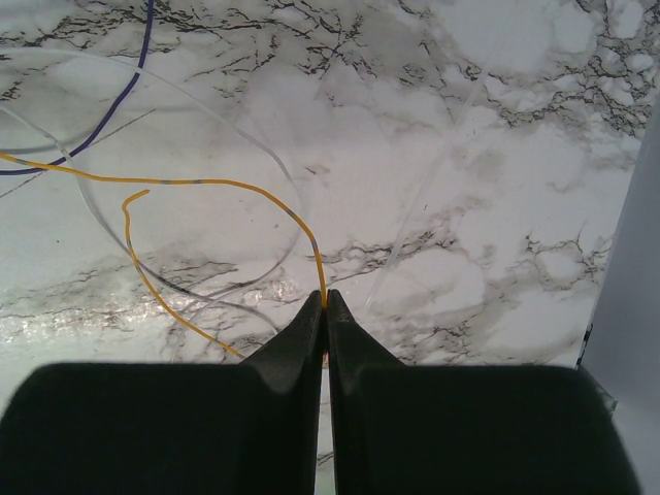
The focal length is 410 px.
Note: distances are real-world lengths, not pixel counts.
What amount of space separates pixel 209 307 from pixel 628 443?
18.85 inches

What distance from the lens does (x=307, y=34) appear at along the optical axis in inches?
7.42

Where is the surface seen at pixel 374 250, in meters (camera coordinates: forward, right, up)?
(0.246, 0.026, 0.000)

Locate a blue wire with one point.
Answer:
[118, 101]

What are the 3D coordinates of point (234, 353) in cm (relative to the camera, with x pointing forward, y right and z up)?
(23.8, -5.7, -6.1)

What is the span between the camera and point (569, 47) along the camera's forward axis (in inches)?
9.55

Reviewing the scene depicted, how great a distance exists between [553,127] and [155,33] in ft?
0.78

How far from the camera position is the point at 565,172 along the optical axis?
278 millimetres

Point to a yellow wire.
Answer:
(222,182)

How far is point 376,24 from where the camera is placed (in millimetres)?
198

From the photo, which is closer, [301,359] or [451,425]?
[451,425]

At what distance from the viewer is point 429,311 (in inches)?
11.05

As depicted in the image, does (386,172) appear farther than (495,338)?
No

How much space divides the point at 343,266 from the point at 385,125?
8.4 cm

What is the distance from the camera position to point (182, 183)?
19.3 cm

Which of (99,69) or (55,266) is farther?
(55,266)

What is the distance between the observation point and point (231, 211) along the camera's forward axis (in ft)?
0.68

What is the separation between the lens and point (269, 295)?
0.23m

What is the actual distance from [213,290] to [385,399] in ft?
0.65
